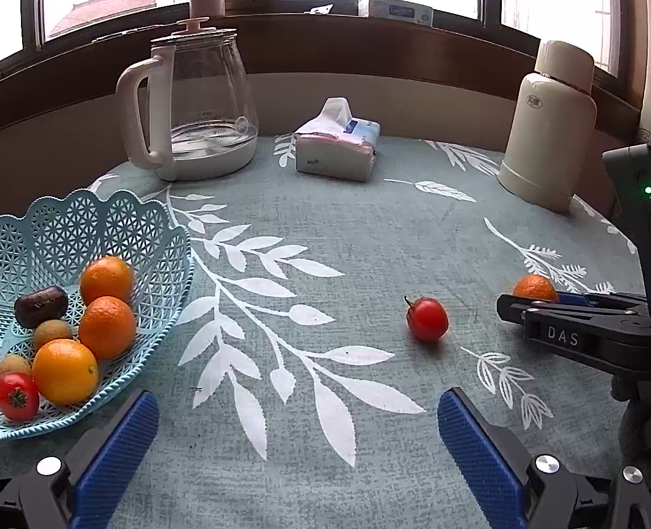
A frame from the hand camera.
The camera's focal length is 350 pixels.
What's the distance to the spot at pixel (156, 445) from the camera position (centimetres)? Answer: Approx. 14.4cm.
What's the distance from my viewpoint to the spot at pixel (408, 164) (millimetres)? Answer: Approx. 483mm.
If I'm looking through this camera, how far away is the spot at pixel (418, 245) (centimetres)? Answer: Approx. 30.7cm.
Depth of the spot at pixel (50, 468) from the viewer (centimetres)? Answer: Approx. 5.2cm.
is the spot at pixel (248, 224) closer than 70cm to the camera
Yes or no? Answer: Yes.
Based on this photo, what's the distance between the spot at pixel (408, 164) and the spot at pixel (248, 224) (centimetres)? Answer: Approx. 27.7cm.
